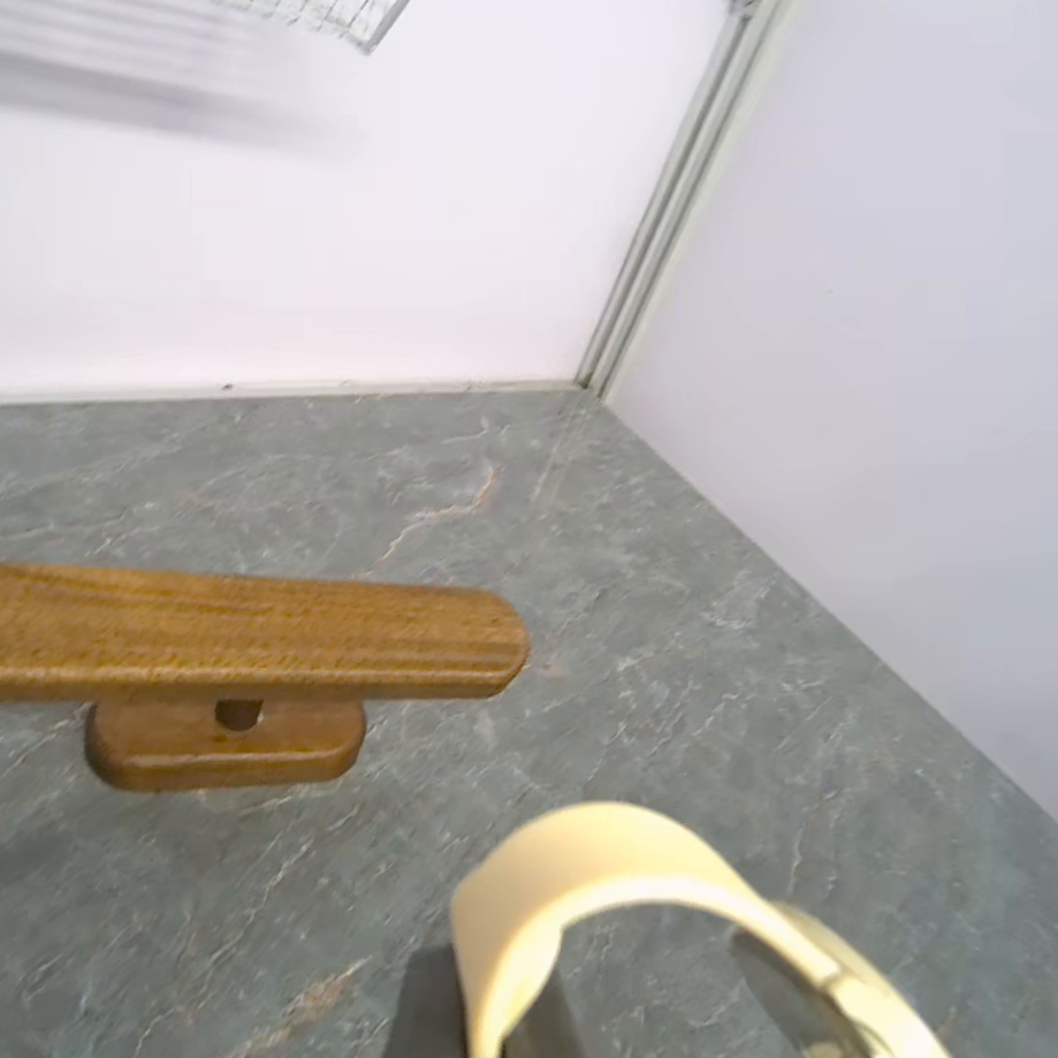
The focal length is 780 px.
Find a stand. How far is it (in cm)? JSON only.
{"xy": [213, 636], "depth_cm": 31.9}
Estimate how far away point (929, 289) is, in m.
0.632
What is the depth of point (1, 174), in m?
0.470
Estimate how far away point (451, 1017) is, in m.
0.080
